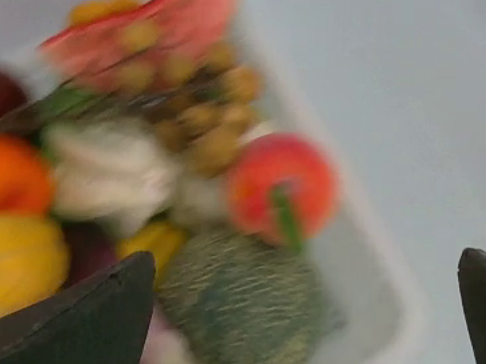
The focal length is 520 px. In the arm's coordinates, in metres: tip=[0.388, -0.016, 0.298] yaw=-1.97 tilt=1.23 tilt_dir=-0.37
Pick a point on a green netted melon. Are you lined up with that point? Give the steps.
Green netted melon: at (244, 310)
Where the gripper would land if lowered straight down: (338, 339)
Error right in the picture ≈ -0.052 m
Error up in the picture ≈ 0.010 m
Picture right, in the arm's axes = (cos(yaw), sin(yaw)) = (cos(-1.97), sin(-1.97)) = (-0.389, -0.921)
Picture up, in the arm's axes = (-sin(yaw), cos(yaw)) = (0.921, -0.389)
Move = error right × picture right + error up × picture up = -0.052 × (-0.389, -0.921) + 0.010 × (0.921, -0.389) = (0.029, 0.044) m
New position = tip + move = (0.388, -0.016) + (0.029, 0.044) = (0.417, 0.028) m
Distance to move = √(0.029² + 0.044²) = 0.053 m
Lined up (within 0.02 m)? 0.053 ≥ 0.02, so no
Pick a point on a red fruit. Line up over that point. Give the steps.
Red fruit: at (281, 180)
Where the gripper would land if lowered straight down: (338, 339)
Error right in the picture ≈ -0.028 m
Error up in the picture ≈ 0.081 m
Picture right, in the arm's axes = (cos(yaw), sin(yaw)) = (cos(-1.97), sin(-1.97)) = (-0.389, -0.921)
Picture up, in the arm's axes = (-sin(yaw), cos(yaw)) = (0.921, -0.389)
Move = error right × picture right + error up × picture up = -0.028 × (-0.389, -0.921) + 0.081 × (0.921, -0.389) = (0.085, -0.006) m
New position = tip + move = (0.388, -0.016) + (0.085, -0.006) = (0.473, -0.022) m
Distance to move = √(0.085² + (-0.006)²) = 0.085 m
Lined up already (within 0.02 m)? 0.085 ≥ 0.02, so no
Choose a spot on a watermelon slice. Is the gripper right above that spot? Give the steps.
Watermelon slice: at (148, 16)
Where the gripper would land if lowered straight down: (338, 339)
Error right in the picture ≈ -0.115 m
Error up in the picture ≈ 0.197 m
Picture right, in the arm's axes = (cos(yaw), sin(yaw)) = (cos(-1.97), sin(-1.97)) = (-0.389, -0.921)
Picture up, in the arm's axes = (-sin(yaw), cos(yaw)) = (0.921, -0.389)
Move = error right × picture right + error up × picture up = -0.115 × (-0.389, -0.921) + 0.197 × (0.921, -0.389) = (0.226, 0.029) m
New position = tip + move = (0.388, -0.016) + (0.226, 0.029) = (0.614, 0.013) m
Distance to move = √(0.226² + 0.029²) = 0.228 m
Lined up (within 0.02 m)? 0.228 ≥ 0.02, so no
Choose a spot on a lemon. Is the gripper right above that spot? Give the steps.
Lemon: at (1, 263)
Where the gripper would land if lowered straight down: (338, 339)
Error right in the picture ≈ -0.176 m
Error up in the picture ≈ 0.030 m
Picture right, in the arm's axes = (cos(yaw), sin(yaw)) = (cos(-1.97), sin(-1.97)) = (-0.389, -0.921)
Picture up, in the arm's axes = (-sin(yaw), cos(yaw)) = (0.921, -0.389)
Move = error right × picture right + error up × picture up = -0.176 × (-0.389, -0.921) + 0.030 × (0.921, -0.389) = (0.096, 0.150) m
New position = tip + move = (0.388, -0.016) + (0.096, 0.150) = (0.484, 0.134) m
Distance to move = √(0.096² + 0.150²) = 0.178 m
Lined up (within 0.02 m)? 0.178 ≥ 0.02, so no
